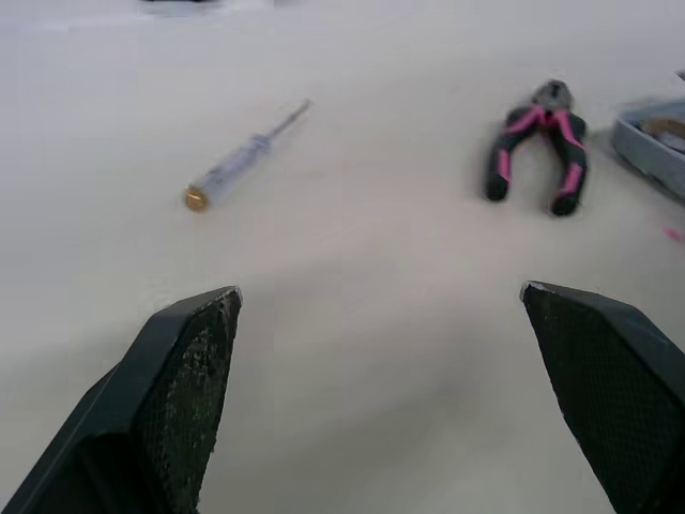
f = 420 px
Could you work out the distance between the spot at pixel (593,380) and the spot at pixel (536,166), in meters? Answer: ~0.194 m
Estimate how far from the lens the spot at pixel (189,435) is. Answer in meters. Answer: ~0.070 m
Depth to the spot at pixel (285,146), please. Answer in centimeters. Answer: ~25.5 cm
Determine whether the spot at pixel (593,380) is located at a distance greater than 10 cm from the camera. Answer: nope
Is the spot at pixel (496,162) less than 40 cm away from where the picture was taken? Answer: yep
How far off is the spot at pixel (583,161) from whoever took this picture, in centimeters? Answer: ~22.2 cm
